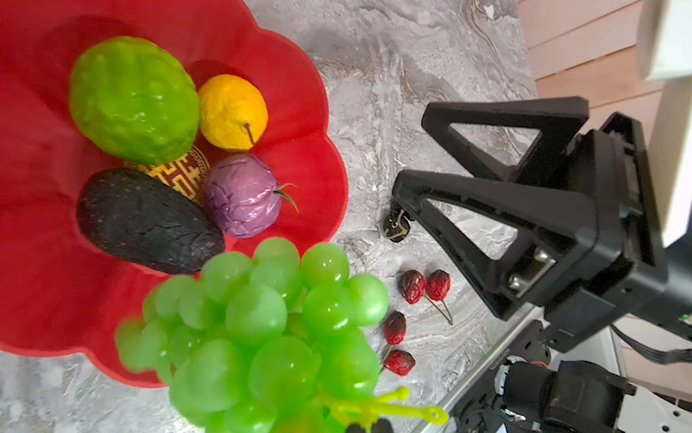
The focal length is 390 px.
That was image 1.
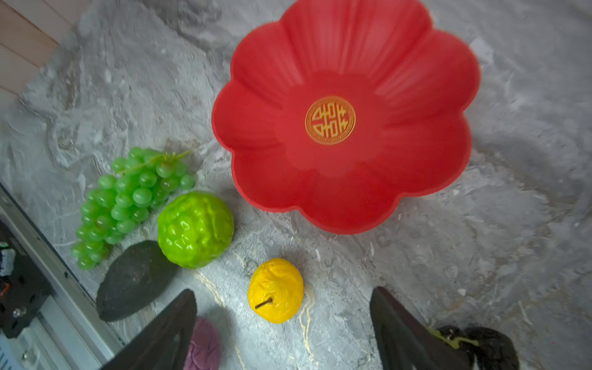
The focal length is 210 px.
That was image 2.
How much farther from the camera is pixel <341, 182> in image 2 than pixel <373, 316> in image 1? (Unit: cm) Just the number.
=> 8.8
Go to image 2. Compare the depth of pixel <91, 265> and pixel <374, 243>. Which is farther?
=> pixel <91, 265>
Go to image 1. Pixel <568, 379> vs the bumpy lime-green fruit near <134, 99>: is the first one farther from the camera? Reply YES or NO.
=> YES
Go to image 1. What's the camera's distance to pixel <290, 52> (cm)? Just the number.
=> 30.5
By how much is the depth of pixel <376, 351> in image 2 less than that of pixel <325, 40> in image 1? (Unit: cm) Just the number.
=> 19.1
